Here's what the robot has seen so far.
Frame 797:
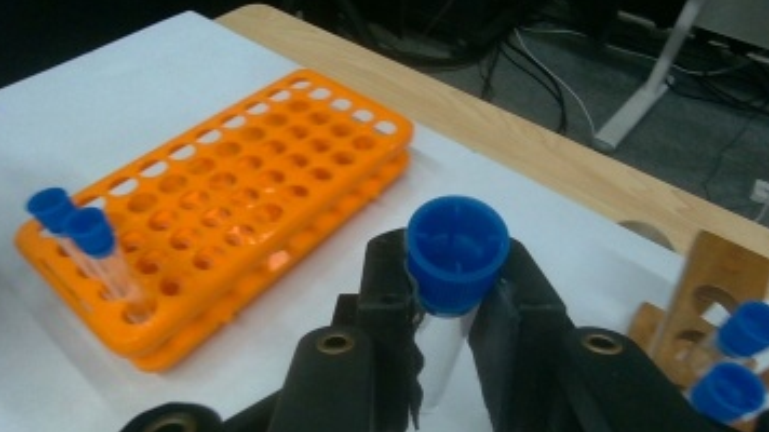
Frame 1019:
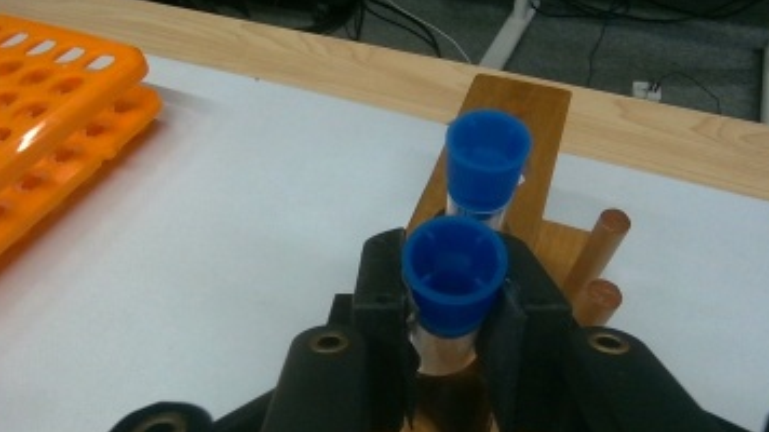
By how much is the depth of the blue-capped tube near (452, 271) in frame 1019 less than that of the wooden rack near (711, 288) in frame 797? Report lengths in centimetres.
13.0
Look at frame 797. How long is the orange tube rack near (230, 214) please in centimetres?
24.0
